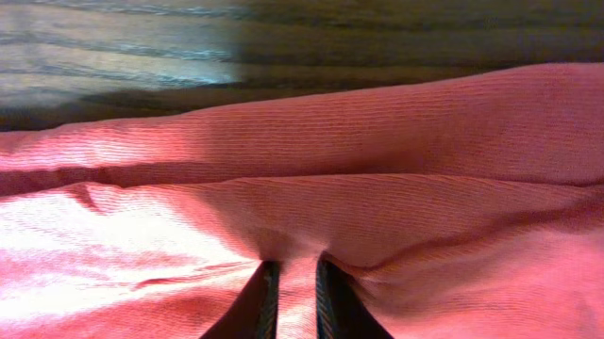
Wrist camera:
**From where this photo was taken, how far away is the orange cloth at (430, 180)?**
0.074 metres

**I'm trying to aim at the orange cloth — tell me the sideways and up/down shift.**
0.032 metres right and 0.038 metres up

